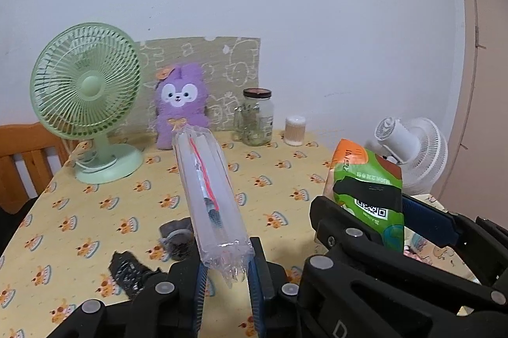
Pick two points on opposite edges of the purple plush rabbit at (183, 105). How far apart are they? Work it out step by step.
Actual size ≈ 12.1 cm
Edge pixels: (156, 107), (204, 105)
Apparent size = √((204 - 156)² + (107 - 105)²) = 48 px
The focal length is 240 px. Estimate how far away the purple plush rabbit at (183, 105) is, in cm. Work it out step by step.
Depth = focal length × actual size / apparent size = 240 × 12.1 / 48 = 60.5 cm
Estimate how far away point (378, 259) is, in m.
0.066
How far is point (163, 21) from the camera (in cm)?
52.8
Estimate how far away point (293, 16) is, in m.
0.559
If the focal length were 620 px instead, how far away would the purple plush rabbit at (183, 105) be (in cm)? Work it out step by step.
Depth = focal length × actual size / apparent size = 620 × 12.1 / 48 = 156.3 cm
